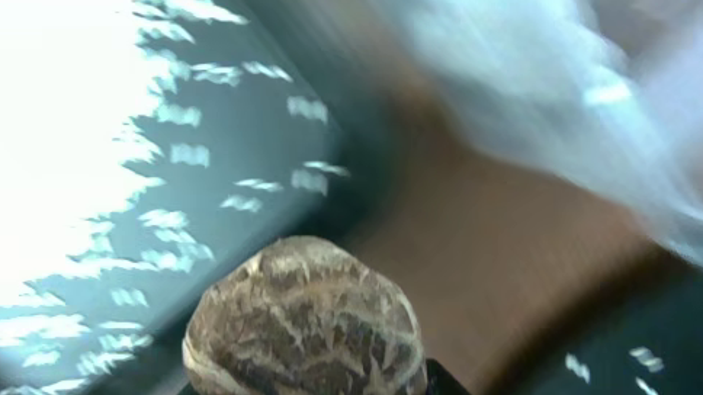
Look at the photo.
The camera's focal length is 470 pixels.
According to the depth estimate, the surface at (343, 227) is 179 millimetres from the camera.
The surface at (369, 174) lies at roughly 178 millimetres from the camera.
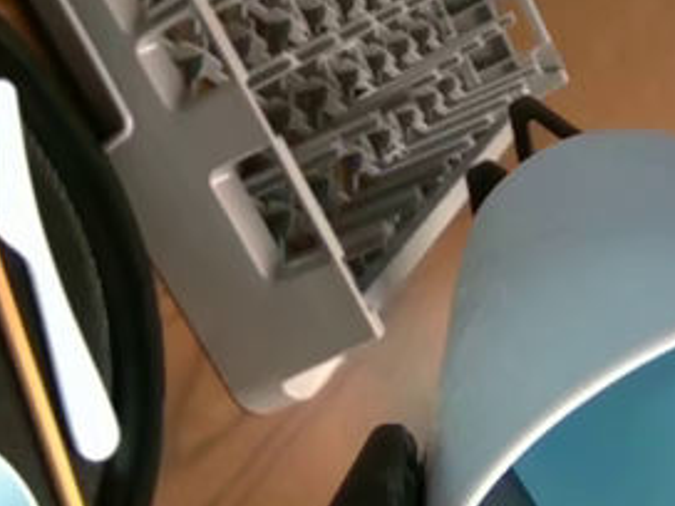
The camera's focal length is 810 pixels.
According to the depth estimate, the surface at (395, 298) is 611 millimetres from the camera.
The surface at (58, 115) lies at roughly 390 millimetres from the camera.
